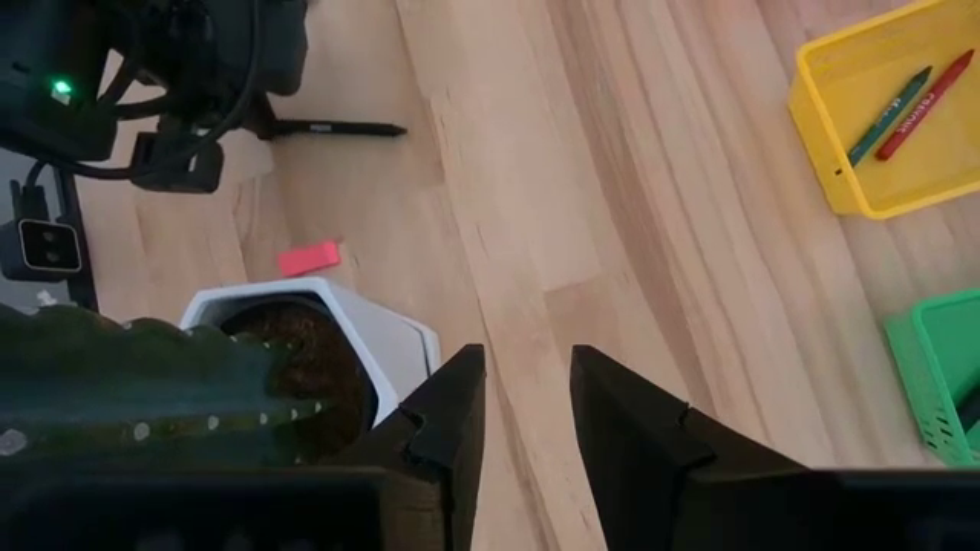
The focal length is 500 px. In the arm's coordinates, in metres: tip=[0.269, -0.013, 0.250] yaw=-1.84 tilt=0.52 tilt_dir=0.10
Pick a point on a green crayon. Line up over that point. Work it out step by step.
Green crayon: pixel (921, 78)
Where the gripper would land: (573, 345)
Gap right in the picture ≈ 0.232 m
Gap up in the picture ≈ 0.177 m
Picture right, in the arm's axes = (cos(yaw), sin(yaw)) = (cos(-1.84), sin(-1.84)) = (-0.266, -0.964)
Picture up, in the arm's axes = (-sin(yaw), cos(yaw)) = (0.964, -0.266)
Move = gap right × picture right + gap up × picture up = 0.232 × (-0.266, -0.964) + 0.177 × (0.964, -0.266) = (0.109, -0.271) m
Goal = tip + move = (0.269, -0.013) + (0.109, -0.271) = (0.378, -0.284) m
Distance to move = √(0.109² + (-0.271)²) = 0.292 m
Already lined up (within 0.02 m)? 0.292 ≥ 0.02, so no
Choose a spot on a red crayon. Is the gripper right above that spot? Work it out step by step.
Red crayon: pixel (957, 68)
Where the gripper would land: (573, 345)
Gap right in the picture ≈ 0.253 m
Gap up in the picture ≈ 0.183 m
Picture right, in the arm's axes = (cos(yaw), sin(yaw)) = (cos(-1.84), sin(-1.84)) = (-0.266, -0.964)
Picture up, in the arm's axes = (-sin(yaw), cos(yaw)) = (0.964, -0.266)
Move = gap right × picture right + gap up × picture up = 0.253 × (-0.266, -0.964) + 0.183 × (0.964, -0.266) = (0.109, -0.293) m
Goal = tip + move = (0.269, -0.013) + (0.109, -0.293) = (0.378, -0.306) m
Distance to move = √(0.109² + (-0.293)²) = 0.313 m
Lined up (within 0.02 m)? 0.313 ≥ 0.02, so no
